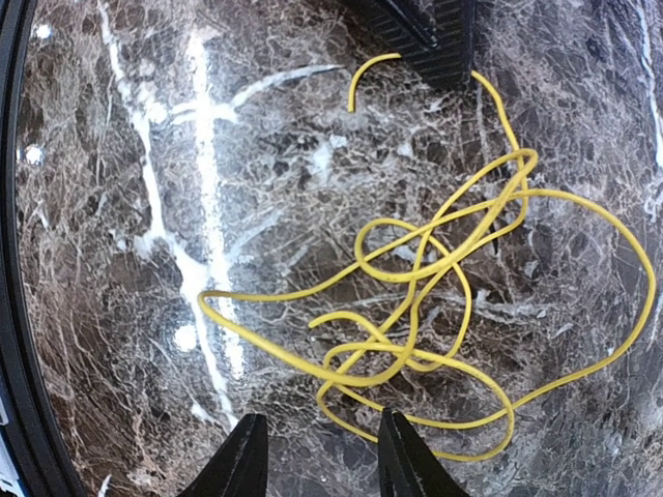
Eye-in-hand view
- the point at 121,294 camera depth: 13.7 centimeters.
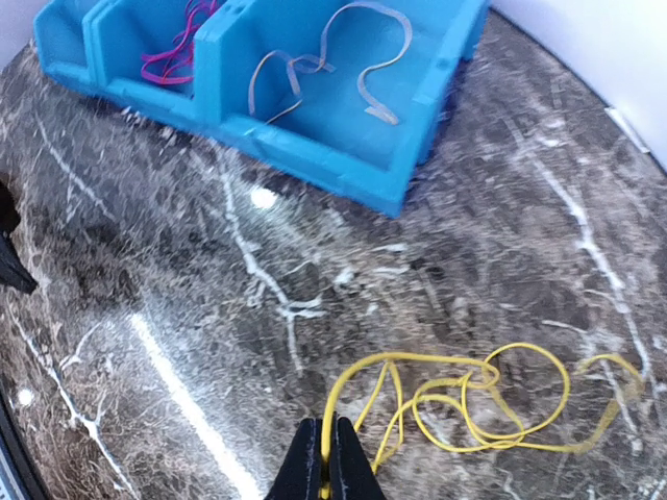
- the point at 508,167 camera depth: 26.8 centimeters.
